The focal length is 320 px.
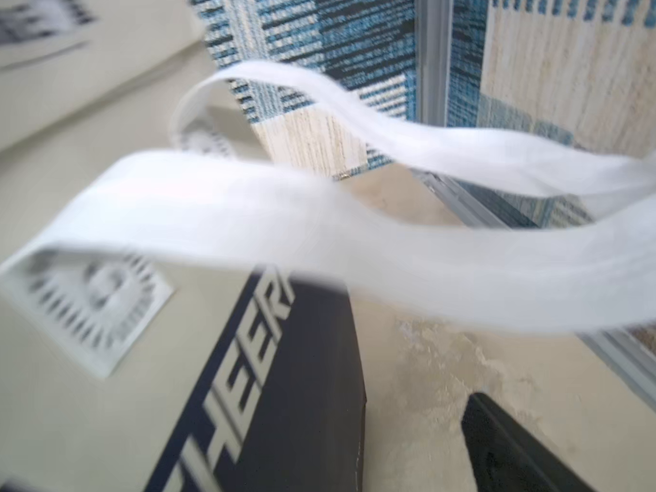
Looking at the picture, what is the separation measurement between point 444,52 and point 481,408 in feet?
1.471

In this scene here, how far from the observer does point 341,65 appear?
1.409 feet

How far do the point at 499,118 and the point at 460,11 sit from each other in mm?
128

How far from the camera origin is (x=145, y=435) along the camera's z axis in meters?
0.067

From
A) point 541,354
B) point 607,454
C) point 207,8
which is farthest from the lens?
point 207,8

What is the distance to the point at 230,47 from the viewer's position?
1.251ft

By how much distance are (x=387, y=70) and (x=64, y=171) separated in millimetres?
465

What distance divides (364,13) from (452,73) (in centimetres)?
13.7

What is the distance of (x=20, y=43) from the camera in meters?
0.057

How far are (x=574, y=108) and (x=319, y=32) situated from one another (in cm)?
28.8

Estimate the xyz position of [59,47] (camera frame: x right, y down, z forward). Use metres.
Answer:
(-0.055, -0.038, 0.063)

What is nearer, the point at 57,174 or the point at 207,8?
the point at 57,174

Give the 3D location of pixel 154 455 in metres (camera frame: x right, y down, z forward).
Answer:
(-0.036, 0.041, 0.068)

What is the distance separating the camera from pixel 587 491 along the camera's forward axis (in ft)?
0.211

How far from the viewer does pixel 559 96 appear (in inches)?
11.87

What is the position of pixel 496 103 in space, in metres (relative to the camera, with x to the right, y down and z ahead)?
(0.195, -0.155, 0.378)

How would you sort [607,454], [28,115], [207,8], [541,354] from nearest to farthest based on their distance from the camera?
[28,115] < [607,454] < [541,354] < [207,8]

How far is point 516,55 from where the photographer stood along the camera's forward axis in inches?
12.89

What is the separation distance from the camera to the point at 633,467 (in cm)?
22.2

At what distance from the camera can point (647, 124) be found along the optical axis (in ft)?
0.805

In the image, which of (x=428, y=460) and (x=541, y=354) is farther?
(x=541, y=354)

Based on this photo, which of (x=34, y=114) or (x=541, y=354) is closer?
(x=34, y=114)

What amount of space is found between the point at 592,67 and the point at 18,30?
1.168ft
